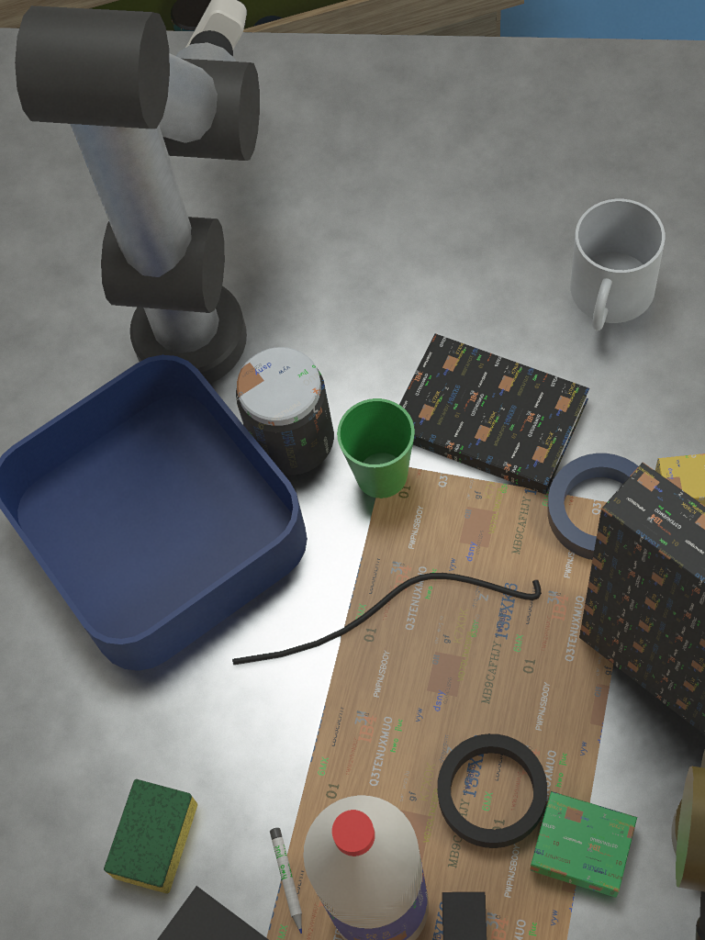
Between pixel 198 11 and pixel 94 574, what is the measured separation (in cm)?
136.4

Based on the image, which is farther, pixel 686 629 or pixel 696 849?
pixel 686 629

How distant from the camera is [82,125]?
4.063ft

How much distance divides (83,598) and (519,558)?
1.434ft

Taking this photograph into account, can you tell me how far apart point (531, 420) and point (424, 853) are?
44.4 cm

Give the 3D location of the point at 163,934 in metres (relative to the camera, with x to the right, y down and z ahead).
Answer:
(-0.166, 0.409, 1.317)

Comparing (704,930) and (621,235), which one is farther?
(621,235)

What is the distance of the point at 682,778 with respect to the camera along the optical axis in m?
1.375

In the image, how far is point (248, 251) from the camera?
166.6 cm

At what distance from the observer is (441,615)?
146.2cm

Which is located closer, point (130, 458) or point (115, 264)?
point (115, 264)

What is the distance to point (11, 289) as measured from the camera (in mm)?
1669

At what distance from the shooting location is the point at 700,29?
9.214 ft

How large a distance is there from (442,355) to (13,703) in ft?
1.829

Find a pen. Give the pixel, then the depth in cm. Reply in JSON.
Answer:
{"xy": [286, 877], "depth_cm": 135.4}

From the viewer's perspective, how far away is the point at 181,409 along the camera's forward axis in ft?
5.190

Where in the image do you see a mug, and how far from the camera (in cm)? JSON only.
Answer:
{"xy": [616, 248], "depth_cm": 161.6}

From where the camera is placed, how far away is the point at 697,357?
1564 millimetres

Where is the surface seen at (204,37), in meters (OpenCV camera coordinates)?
(-0.149, -0.436, 1.507)
